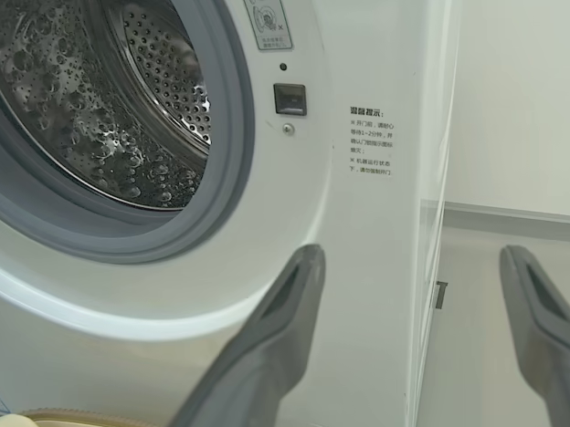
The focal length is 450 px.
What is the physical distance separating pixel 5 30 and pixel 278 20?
37.9cm

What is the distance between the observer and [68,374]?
21.96 inches

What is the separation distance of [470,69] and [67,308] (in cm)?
76.2

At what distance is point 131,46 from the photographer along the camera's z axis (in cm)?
71.4

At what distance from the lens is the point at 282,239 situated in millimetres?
389

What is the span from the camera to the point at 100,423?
1.666 ft

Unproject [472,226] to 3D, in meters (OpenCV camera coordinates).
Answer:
(0.459, 0.027, 1.054)

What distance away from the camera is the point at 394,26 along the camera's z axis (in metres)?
0.27

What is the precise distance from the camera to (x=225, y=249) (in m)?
0.42

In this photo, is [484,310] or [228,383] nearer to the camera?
[228,383]

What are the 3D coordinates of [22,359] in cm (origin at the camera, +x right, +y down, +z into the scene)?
(-29.3, 16.7, 57.3)

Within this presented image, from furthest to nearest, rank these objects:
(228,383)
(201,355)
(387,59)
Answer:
1. (201,355)
2. (387,59)
3. (228,383)

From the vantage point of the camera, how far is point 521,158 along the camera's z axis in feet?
2.87

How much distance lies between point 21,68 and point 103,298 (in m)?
0.28

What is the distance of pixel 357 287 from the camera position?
1.201 ft

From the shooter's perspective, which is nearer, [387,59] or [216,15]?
[387,59]

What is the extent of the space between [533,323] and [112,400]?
565mm

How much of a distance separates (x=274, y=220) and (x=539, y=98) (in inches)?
27.44

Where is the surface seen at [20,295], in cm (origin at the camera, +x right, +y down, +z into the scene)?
(-26.7, 8.6, 52.6)

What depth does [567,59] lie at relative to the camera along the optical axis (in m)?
0.76

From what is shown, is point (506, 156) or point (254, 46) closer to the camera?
point (254, 46)

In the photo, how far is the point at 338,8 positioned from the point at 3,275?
0.45 m

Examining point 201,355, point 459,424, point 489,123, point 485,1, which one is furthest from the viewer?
point 489,123
